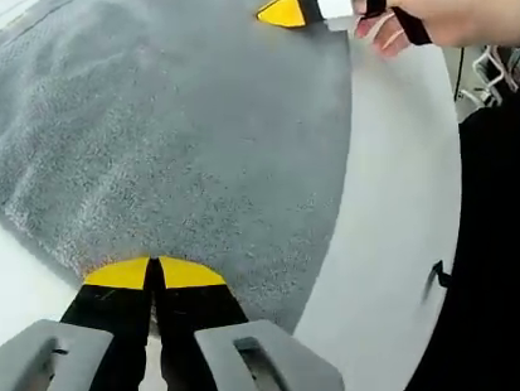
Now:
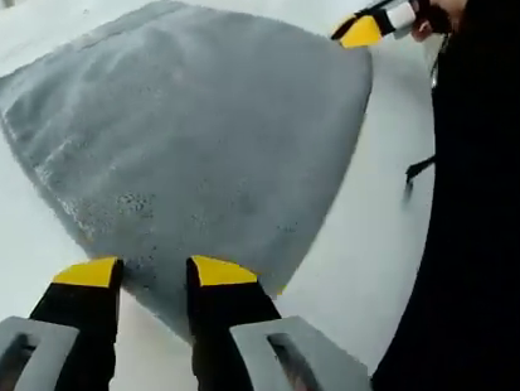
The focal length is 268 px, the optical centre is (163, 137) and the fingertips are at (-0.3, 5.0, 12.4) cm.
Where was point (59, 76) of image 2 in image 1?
[0, 72]
